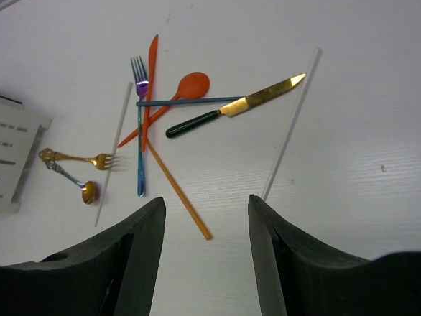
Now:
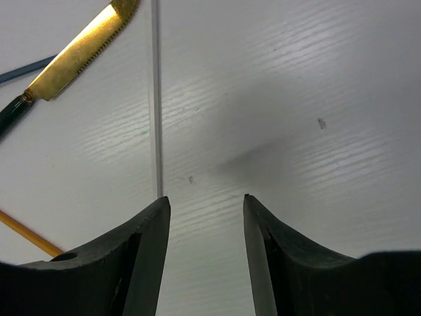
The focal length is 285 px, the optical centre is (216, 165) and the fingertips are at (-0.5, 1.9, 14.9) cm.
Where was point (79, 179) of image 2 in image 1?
[224, 163]
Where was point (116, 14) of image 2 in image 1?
[289, 83]
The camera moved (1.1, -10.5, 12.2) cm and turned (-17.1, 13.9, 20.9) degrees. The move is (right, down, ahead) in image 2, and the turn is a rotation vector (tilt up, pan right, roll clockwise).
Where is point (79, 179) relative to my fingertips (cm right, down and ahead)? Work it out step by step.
Match in image 1: (224, 163)
Lens distortion: small
Without the rotation = (224, 163) rotated by (17.1, -13.9, -20.9) degrees = (136, 86)
Parallax in y = 86 − 179 = -93 px
Pixels from centre = 86 − 165 = -79 px
Depth = (focal length × move down − pixels from centre × move ahead) ÷ parallax = (285 × (-10.5) − (-79) × 12.2) ÷ (-93) = (-2992.5 − (-963.8)) ÷ (-93) = -2028.7 ÷ (-93) = 21.8 cm
Right of the camera = (x − centre x) × depth ÷ focal length = (79 − 216) × 21.8 ÷ 285 = -10.5 cm
Down from the camera = (y − centre y) × depth ÷ focal length = (179 − 165) × 21.8 ÷ 285 = 1.1 cm
From the fingertips = (right, down, depth) − fingertips = (-10.5, 1.1, 21.8) − (-0.5, 1.9, 14.9) = (-10.0, -0.8, 6.9) cm
If I closed now, would that point be between the fingertips? no
